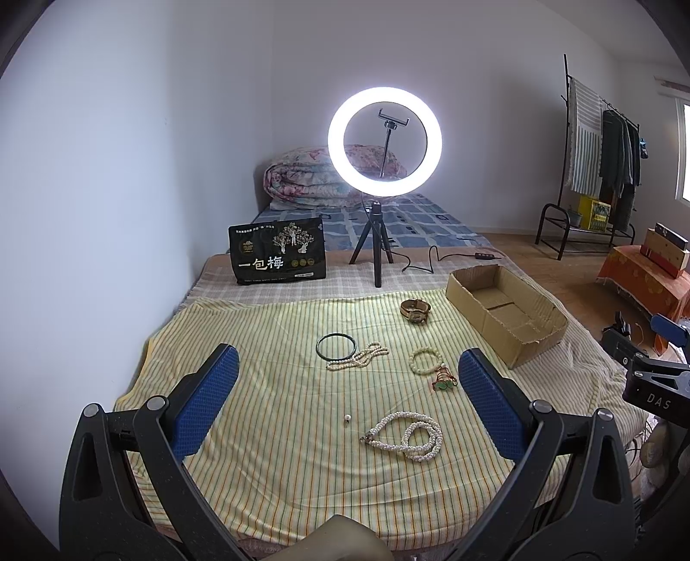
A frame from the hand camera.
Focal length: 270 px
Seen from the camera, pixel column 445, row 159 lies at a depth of 172.2 cm.
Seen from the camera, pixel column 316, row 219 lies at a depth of 62.9 cm.
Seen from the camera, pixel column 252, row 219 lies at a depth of 122.3 cm.
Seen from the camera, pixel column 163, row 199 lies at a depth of 48.0 cm.
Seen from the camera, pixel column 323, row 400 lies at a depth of 35.1 cm.
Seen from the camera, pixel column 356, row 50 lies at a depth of 132.5 cm.
